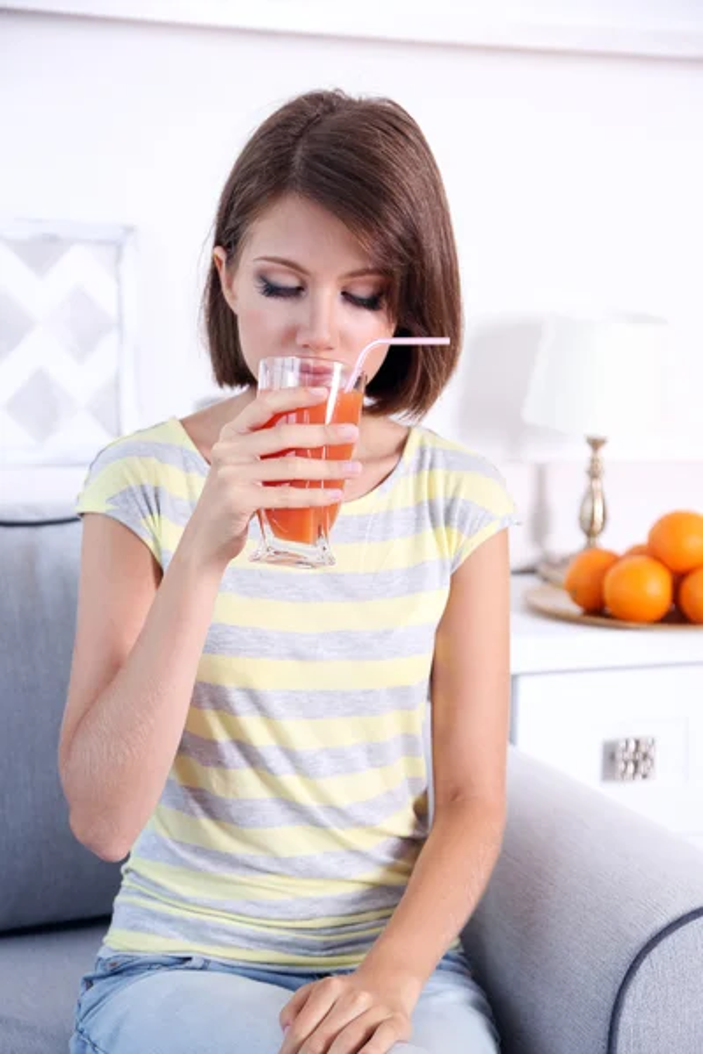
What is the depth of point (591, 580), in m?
2.16
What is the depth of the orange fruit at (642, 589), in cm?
207.4
